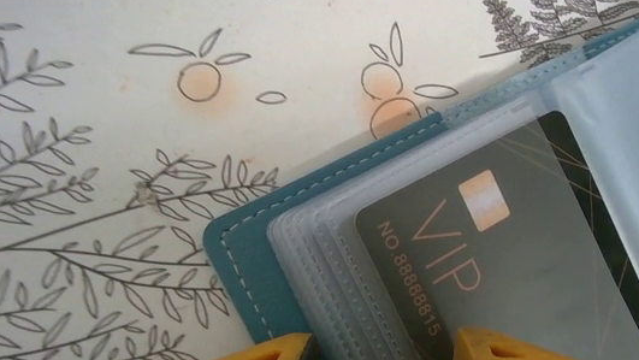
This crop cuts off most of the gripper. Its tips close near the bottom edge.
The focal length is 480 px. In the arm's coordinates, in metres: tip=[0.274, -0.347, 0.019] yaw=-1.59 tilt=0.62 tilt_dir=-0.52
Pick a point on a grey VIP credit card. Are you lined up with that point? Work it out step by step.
Grey VIP credit card: at (485, 243)
Spot straight below the gripper: (384, 354)
Gap right in the picture: about 0.021 m
Gap up in the picture: about 0.021 m
Picture right, in the arm's axes = (cos(yaw), sin(yaw)) = (cos(-1.59), sin(-1.59)) = (-0.019, -1.000)
Picture up, in the arm's axes = (-sin(yaw), cos(yaw)) = (1.000, -0.019)
Move = gap right * picture right + gap up * picture up = 0.021 * (-0.019, -1.000) + 0.021 * (1.000, -0.019) = (0.021, -0.021) m
Target = tip + move = (0.274, -0.347) + (0.021, -0.021) = (0.295, -0.368) m
Length of the move = sqrt(0.021^2 + (-0.021)^2) = 0.030 m
Lined up (within 0.02 m)? 0.030 >= 0.02, so no
